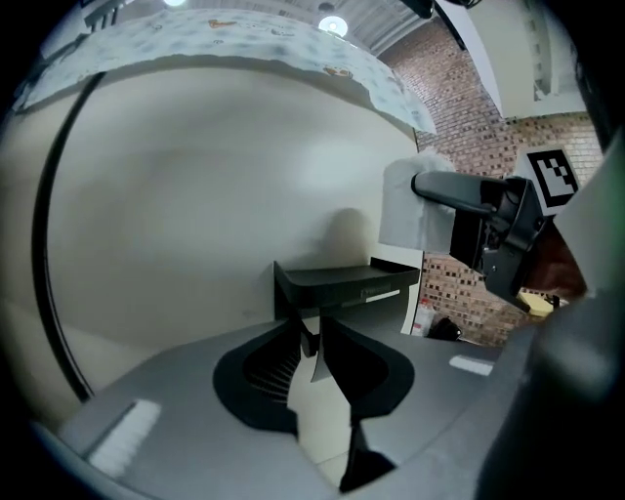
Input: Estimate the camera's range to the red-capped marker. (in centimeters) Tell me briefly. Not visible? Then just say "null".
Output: null
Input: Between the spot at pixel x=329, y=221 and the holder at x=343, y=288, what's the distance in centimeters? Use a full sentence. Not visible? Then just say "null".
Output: The actual distance between the spot at pixel x=329, y=221 and the holder at x=343, y=288 is close to 13.6 cm.
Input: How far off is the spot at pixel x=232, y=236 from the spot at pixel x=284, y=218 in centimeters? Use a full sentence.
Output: Measured in 3D, the distance from the spot at pixel x=284, y=218 to the spot at pixel x=232, y=236 is 7.4 cm.
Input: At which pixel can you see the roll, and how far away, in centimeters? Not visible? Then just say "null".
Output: x=402, y=207, 14.3 cm
